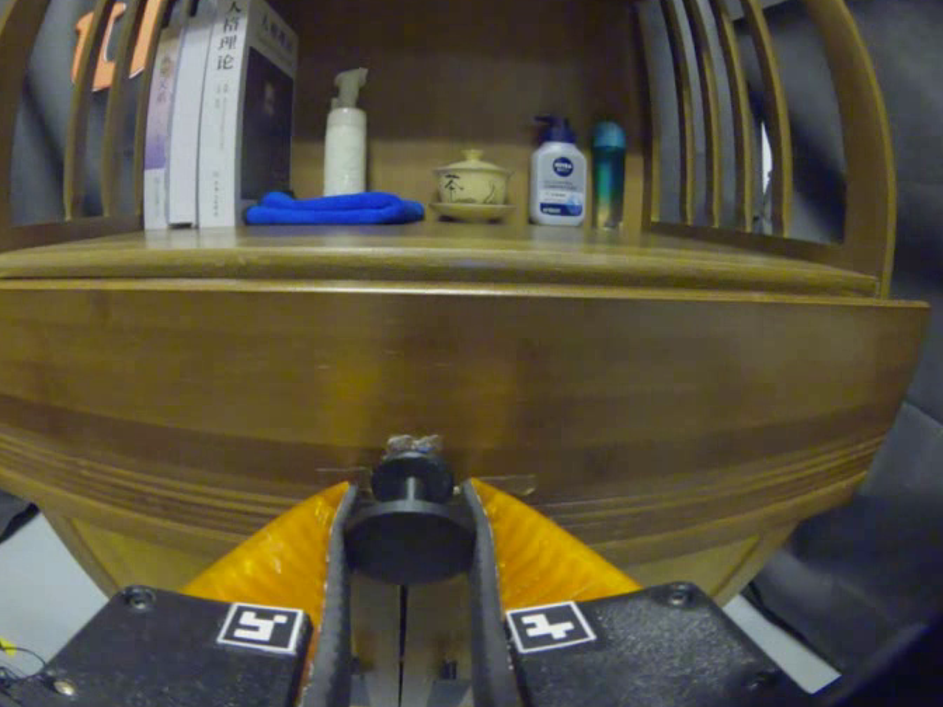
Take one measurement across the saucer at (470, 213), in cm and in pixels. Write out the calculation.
Actual span ≈ 7.1 cm
Opposite edges: (434, 211), (507, 213)
Span in pixels = √((507 − 434)² + (213 − 211)²) = 73 px
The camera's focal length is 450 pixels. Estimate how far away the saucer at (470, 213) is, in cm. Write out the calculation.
Distance = focal length × actual span / span in pixels = 450 × 7.1 / 73 = 43.8 cm
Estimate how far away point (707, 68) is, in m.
0.295
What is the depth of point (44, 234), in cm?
22.6
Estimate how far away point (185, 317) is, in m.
0.144
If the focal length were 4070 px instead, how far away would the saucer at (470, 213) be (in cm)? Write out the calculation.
Distance = focal length × actual span / span in pixels = 4070 × 7.1 / 73 = 395.8 cm
